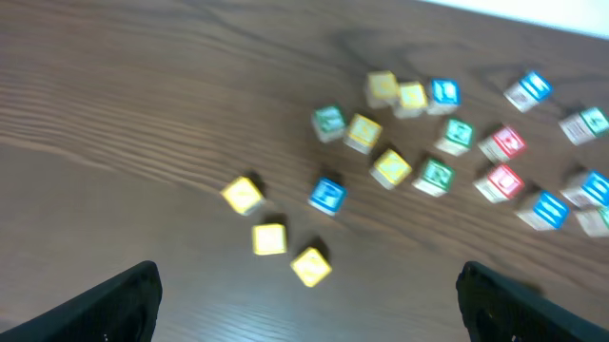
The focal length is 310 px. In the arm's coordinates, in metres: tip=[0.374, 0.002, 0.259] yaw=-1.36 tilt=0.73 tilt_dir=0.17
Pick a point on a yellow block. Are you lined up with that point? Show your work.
Yellow block: pixel (269, 233)
Going straight down, the gripper lands at: (296, 265)
Gap right in the picture ≈ -0.030 m
Gap up in the picture ≈ 0.034 m
Picture right, in the arm's axes = (cos(yaw), sin(yaw)) = (cos(-1.36), sin(-1.36)) = (0.209, -0.978)
Picture up, in the arm's axes = (-sin(yaw), cos(yaw)) = (0.978, 0.209)
Move = gap right × picture right + gap up × picture up = -0.030 × (0.209, -0.978) + 0.034 × (0.978, 0.209) = (0.027, 0.036) m
Goal = tip + move = (0.374, 0.002) + (0.027, 0.036) = (0.401, 0.038) m
Distance to move = √(0.027² + 0.036²) = 0.045 m
Lined up (within 0.02 m)? 0.045 ≥ 0.02, so no
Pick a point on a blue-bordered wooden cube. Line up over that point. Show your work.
Blue-bordered wooden cube: pixel (328, 195)
Going straight down, the gripper lands at: (296, 265)
Gap right in the picture ≈ 0.035 m
Gap up in the picture ≈ 0.075 m
Picture right, in the arm's axes = (cos(yaw), sin(yaw)) = (cos(-1.36), sin(-1.36)) = (0.209, -0.978)
Picture up, in the arm's axes = (-sin(yaw), cos(yaw)) = (0.978, 0.209)
Move = gap right × picture right + gap up × picture up = 0.035 × (0.209, -0.978) + 0.075 × (0.978, 0.209) = (0.081, -0.019) m
Goal = tip + move = (0.374, 0.002) + (0.081, -0.019) = (0.455, -0.017) m
Distance to move = √(0.081² + (-0.019)²) = 0.083 m
Lined up before moving (within 0.02 m)? 0.083 ≥ 0.02, so no
